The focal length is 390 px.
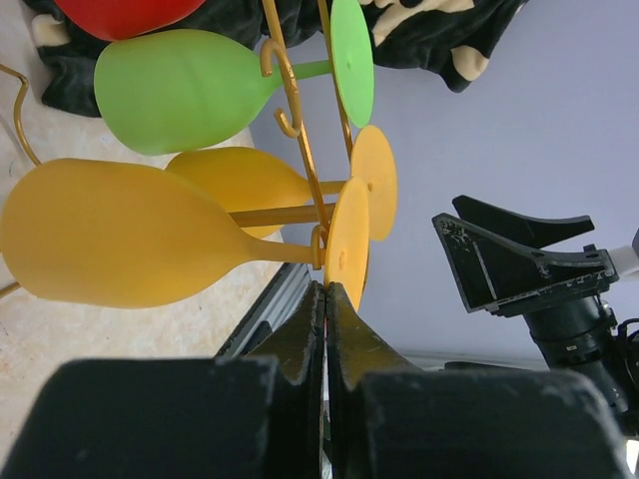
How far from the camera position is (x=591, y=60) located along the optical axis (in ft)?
1.83

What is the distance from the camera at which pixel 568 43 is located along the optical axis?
0.56 metres

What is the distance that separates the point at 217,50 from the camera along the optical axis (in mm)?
241

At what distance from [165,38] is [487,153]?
572 millimetres

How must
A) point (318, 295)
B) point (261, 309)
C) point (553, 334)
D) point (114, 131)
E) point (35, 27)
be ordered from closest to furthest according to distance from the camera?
point (318, 295) < point (114, 131) < point (553, 334) < point (35, 27) < point (261, 309)

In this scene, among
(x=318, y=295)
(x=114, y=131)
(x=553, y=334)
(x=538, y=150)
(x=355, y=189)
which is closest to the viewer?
(x=318, y=295)

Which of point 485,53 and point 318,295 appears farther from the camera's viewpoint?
point 485,53

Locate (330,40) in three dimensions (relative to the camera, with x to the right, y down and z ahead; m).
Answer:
(0.003, -0.101, 0.196)

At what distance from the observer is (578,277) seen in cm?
26.3

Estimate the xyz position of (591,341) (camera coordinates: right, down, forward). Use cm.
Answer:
(20.8, 7.9, 30.1)

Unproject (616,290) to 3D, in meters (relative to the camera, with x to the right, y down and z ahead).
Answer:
(0.545, 0.095, 0.720)

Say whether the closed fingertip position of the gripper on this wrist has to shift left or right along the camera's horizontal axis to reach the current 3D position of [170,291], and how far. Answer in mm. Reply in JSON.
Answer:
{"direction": "left", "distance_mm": 77}

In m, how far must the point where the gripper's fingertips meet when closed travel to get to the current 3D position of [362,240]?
0.04

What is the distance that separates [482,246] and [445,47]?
39.5cm

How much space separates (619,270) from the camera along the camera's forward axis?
264mm

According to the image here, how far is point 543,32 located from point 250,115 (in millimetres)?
521

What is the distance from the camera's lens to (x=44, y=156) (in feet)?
1.27

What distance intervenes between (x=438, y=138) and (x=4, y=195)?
610mm

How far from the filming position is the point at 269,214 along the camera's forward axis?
230 mm

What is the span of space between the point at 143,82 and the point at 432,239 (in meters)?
0.64

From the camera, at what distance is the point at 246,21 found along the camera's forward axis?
44.5 centimetres

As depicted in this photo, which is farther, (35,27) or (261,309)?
(261,309)

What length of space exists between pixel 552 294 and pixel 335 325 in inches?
9.27

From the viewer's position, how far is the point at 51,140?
39.3cm

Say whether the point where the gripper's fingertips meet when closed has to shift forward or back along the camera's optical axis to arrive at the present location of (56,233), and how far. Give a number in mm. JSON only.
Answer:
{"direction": "forward", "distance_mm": 34}

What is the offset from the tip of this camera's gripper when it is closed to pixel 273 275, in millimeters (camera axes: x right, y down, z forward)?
(-106, 54, 650)

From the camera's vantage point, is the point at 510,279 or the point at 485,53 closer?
the point at 510,279
